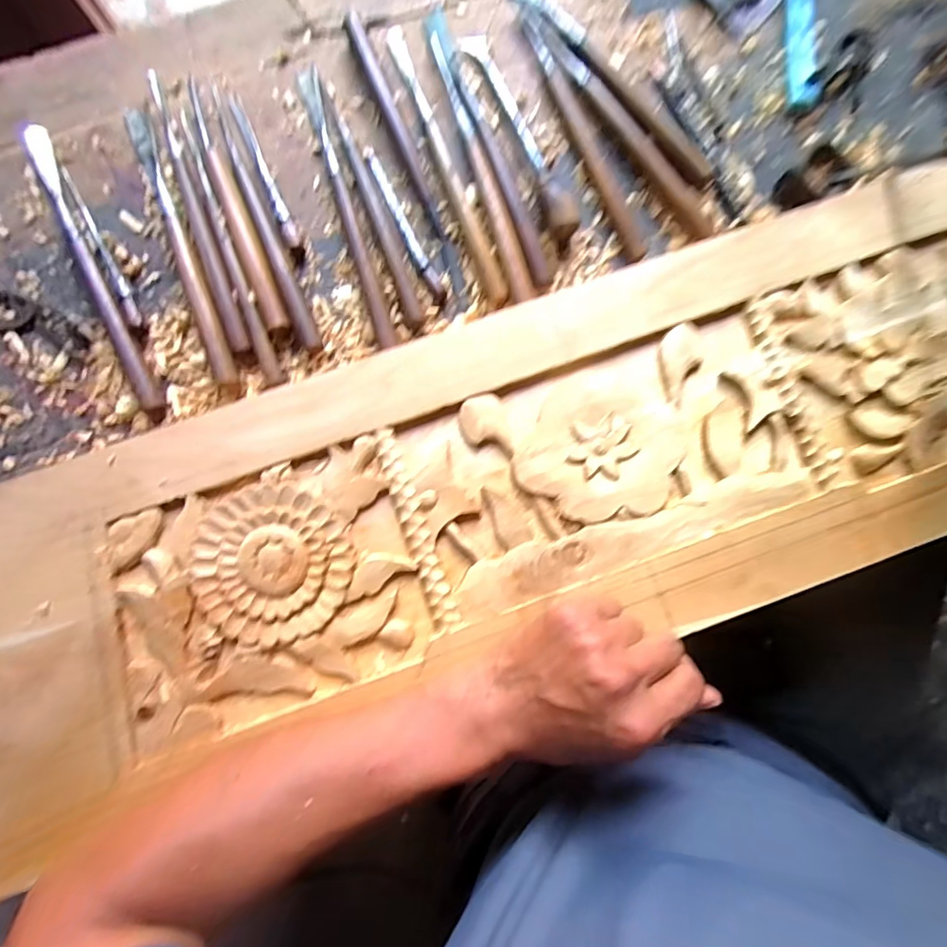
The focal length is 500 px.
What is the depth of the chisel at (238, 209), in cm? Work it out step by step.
Opposite edges: (188, 81), (284, 330)
True span ≈ 21.9 cm
Span in pixels = √((284 - 188)² + (330 - 81)²) = 267 px
Distance from the camera = focal length × true span / span in pixels = 500 × 21.9 / 267 = 41.0 cm
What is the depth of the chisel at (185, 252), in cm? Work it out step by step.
Opposite edges: (132, 109), (233, 395)
True span ≈ 24.7 cm
Span in pixels = √((233 - 132)² + (395 - 109)²) = 303 px
Distance from the camera = focal length × true span / span in pixels = 500 × 24.7 / 303 = 40.8 cm
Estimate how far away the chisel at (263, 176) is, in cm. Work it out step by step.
Opposite edges: (229, 93), (301, 260)
True span ≈ 15.0 cm
Span in pixels = √((301 - 229)² + (260 - 93)²) = 182 px
Distance from the camera = focal length × true span / span in pixels = 500 × 15.0 / 182 = 41.2 cm
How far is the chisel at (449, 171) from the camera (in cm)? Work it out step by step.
Opposite edges: (391, 28), (502, 306)
True span ≈ 24.8 cm
Span in pixels = √((502 - 391)² + (306 - 28)²) = 299 px
Distance from the camera = focal length × true span / span in pixels = 500 × 24.8 / 299 = 41.5 cm
